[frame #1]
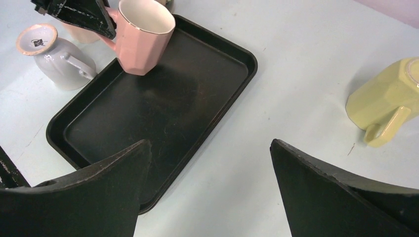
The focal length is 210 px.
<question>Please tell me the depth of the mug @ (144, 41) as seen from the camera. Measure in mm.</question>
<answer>317</answer>
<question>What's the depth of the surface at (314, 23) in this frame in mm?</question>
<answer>447</answer>
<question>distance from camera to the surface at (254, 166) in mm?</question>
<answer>339</answer>
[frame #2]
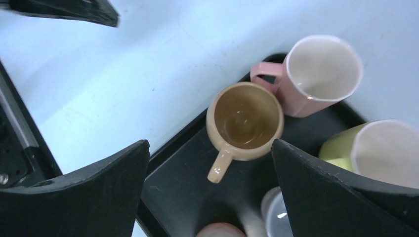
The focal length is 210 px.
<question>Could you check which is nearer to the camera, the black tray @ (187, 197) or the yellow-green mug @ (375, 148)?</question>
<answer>yellow-green mug</answer>
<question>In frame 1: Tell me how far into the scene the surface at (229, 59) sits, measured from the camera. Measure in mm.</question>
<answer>421</answer>
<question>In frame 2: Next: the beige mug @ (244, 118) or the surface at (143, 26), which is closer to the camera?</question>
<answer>beige mug @ (244, 118)</answer>
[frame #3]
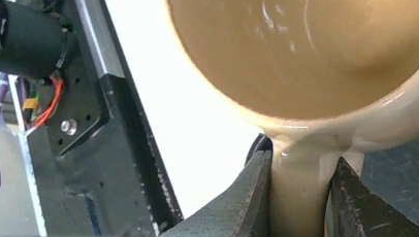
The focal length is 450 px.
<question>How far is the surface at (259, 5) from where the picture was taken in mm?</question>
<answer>146</answer>
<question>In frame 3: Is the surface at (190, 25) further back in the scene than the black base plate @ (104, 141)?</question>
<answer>No.</answer>
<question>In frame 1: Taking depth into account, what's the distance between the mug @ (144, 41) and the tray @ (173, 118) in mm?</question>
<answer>134</answer>
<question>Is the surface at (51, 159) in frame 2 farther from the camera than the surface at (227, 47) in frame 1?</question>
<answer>No.</answer>
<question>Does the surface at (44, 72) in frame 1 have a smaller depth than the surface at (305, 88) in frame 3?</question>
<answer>No.</answer>
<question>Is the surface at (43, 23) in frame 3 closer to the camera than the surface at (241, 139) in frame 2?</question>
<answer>No.</answer>
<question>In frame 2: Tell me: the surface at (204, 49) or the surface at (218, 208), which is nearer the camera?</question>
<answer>surface at (218, 208)</answer>
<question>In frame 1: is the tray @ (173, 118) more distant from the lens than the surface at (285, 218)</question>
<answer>Yes.</answer>
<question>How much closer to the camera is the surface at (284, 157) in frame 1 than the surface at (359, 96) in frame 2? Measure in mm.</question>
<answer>218</answer>
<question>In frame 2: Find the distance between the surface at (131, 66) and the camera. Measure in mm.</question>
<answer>371</answer>
